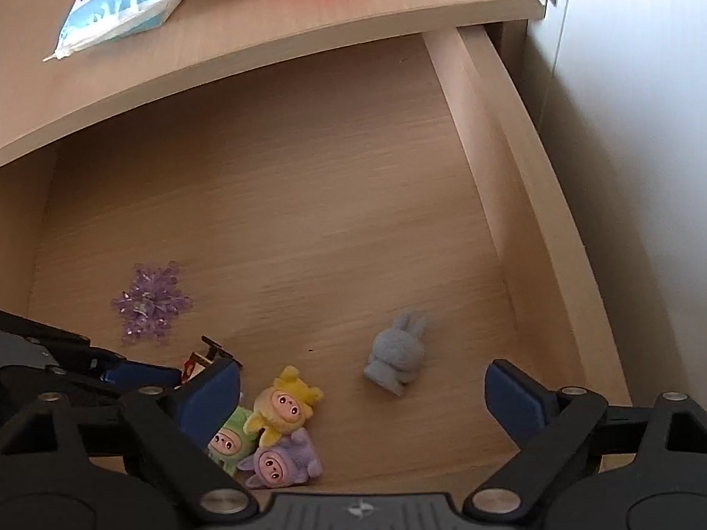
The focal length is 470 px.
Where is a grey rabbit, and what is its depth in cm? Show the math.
Location: (397, 351)
Opposite edges: (384, 387), (413, 312)
Size in pixels = sqrt((413 - 384)**2 + (387 - 312)**2) = 80 px
True size ~ 4.7 cm
Depth = focal length * true size / size in pixels = 470 * 4.7 / 80 = 27.6 cm
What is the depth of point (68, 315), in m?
0.316
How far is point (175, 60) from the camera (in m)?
0.231
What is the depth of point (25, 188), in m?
0.336
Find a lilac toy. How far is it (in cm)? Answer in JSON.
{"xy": [290, 462], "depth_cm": 24.4}
